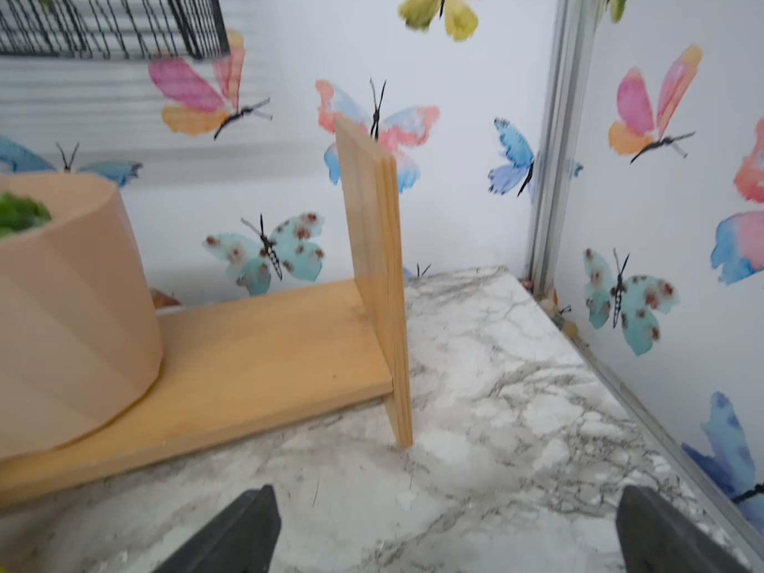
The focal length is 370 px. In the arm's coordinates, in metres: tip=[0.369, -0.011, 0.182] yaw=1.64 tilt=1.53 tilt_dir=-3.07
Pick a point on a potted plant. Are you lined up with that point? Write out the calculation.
Potted plant: at (18, 316)
Spot straight below the gripper: below the picture
Error right in the picture ~ -0.199 m
Error up in the picture ~ 0.088 m
Picture right, in the arm's axes = (cos(yaw), sin(yaw)) = (cos(1.64), sin(1.64)) = (-0.069, 0.998)
Picture up, in the arm's axes = (-sin(yaw), cos(yaw)) = (-0.998, -0.069)
Move = error right * picture right + error up * picture up = -0.199 * (-0.069, 0.998) + 0.088 * (-0.998, -0.069) = (-0.074, -0.205) m
Target = tip + move = (0.369, -0.011) + (-0.074, -0.205) = (0.295, -0.216) m
Distance to move = sqrt((-0.074)**2 + (-0.205)**2) = 0.218 m
Lined up (within 0.02 m)? 0.218 >= 0.02, so no
